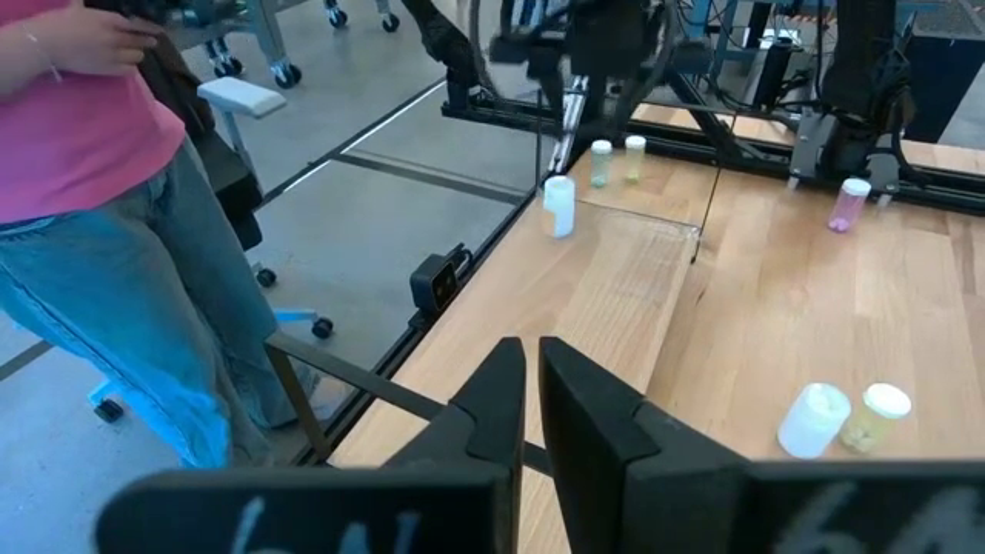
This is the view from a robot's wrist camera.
the white cap at 887,400 offset from fingertips along pointing direction ... 21.2 cm.
TCP lateral offset to the white cap at 887,400 ... 28.3 cm to the right.
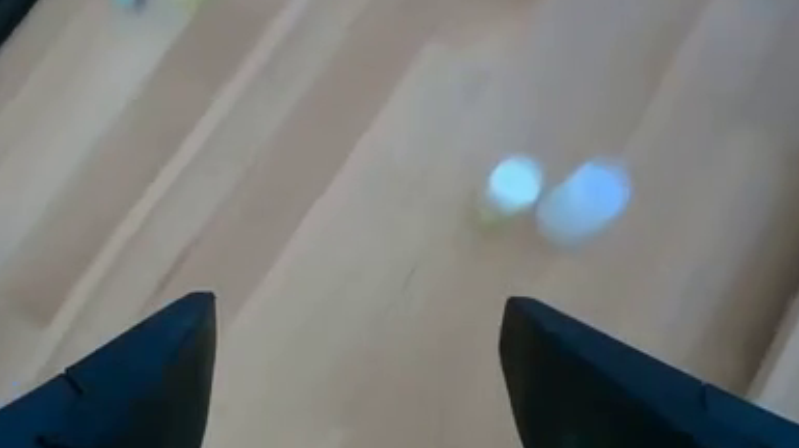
the white-capped bottle at 582,206 offset from fingertips along pointing direction ... 24.2 cm.
TCP lateral offset to the white-capped bottle at 582,206 ... 13.9 cm to the right.
